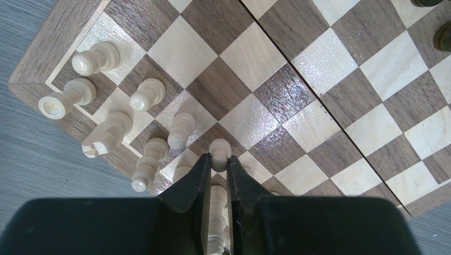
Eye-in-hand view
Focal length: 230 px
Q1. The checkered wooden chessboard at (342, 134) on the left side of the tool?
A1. nope

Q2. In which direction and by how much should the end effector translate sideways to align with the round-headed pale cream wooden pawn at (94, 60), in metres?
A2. left 0.062 m

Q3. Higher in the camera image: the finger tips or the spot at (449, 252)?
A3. the finger tips

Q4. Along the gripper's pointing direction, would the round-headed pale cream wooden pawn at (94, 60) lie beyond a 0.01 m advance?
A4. yep

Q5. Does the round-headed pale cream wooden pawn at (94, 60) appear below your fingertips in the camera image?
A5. nope

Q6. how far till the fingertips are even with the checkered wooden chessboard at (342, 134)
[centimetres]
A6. ~1.7 cm

